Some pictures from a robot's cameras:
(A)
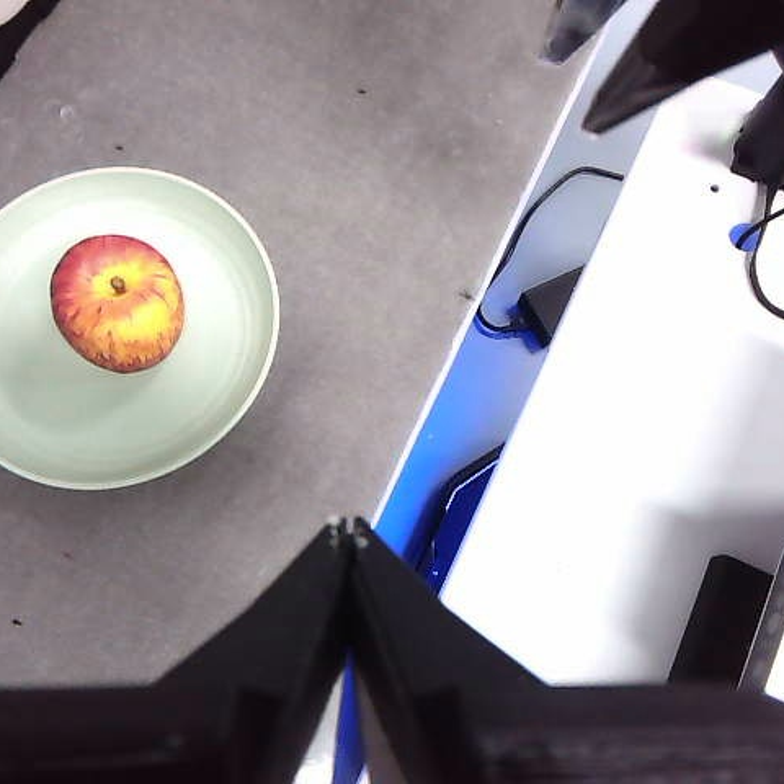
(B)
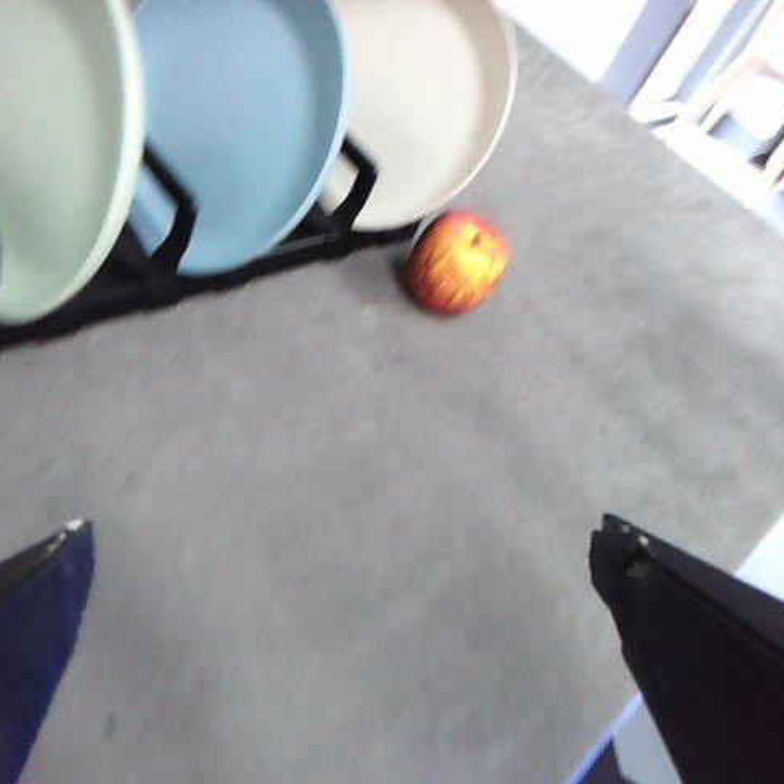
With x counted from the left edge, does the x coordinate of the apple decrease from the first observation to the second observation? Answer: no
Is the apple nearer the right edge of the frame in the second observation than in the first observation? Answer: yes
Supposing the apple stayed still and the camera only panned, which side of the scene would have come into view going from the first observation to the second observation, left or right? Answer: left
